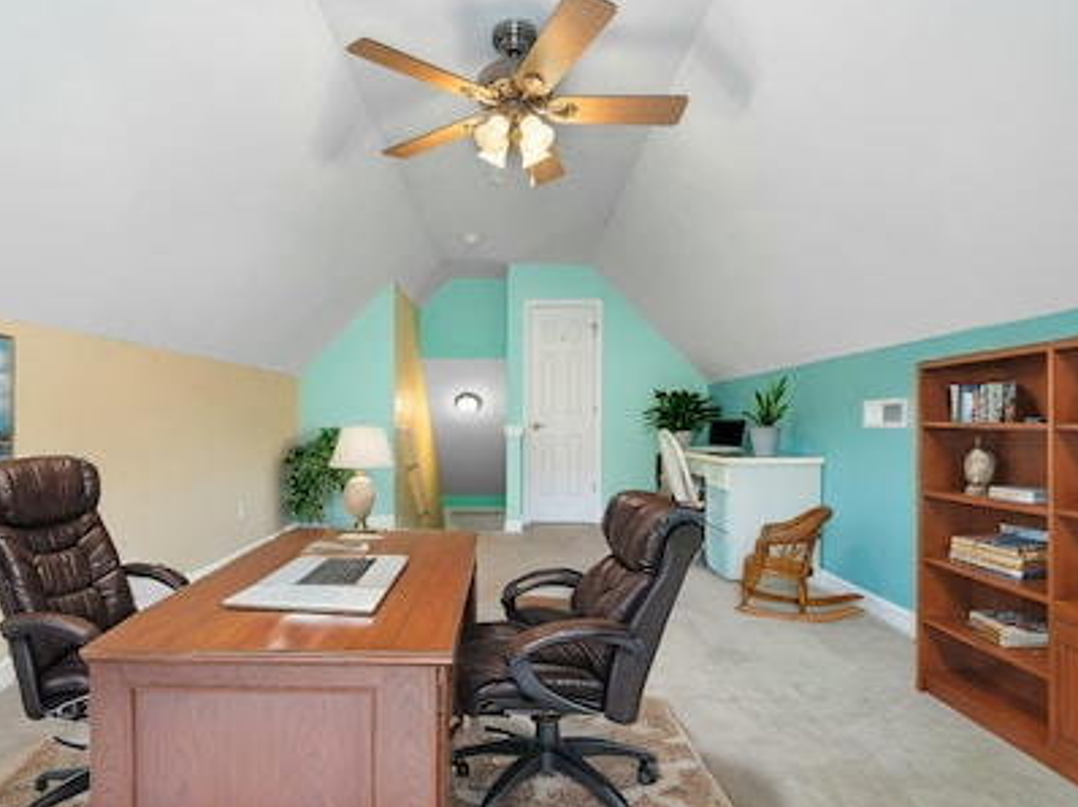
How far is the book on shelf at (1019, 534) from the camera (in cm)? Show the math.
Edges: (997, 531), (1048, 538)
True span ≈ 21.6 cm
Span in the image = √((1048 - 997)² + (538 - 531)²) = 51 px
Focal length ≈ 700 px
Depth = focal length · true span / span in the image = 700 · 21.6 / 51 = 296.5 cm
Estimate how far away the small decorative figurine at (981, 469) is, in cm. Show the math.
Edges: (979, 436), (979, 494)
True span ≈ 25.6 cm
Span in the image = 494 - 436 = 58 px
Depth = focal length · true span / span in the image = 700 · 25.6 / 58 = 309.0 cm
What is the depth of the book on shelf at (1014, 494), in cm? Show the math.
Edges: (987, 492), (1047, 496)
True span ≈ 23.0 cm
Span in the image = √((1047 - 987)² + (496 - 492)²) = 60 px
Depth = focal length · true span / span in the image = 700 · 23.0 / 60 = 268.3 cm
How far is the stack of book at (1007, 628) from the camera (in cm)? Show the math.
Edges: (968, 625), (1048, 633)
True span ≈ 31.7 cm
Span in the image = √((1048 - 968)² + (633 - 625)²) = 80 px
Depth = focal length · true span / span in the image = 700 · 31.7 / 80 = 277.4 cm
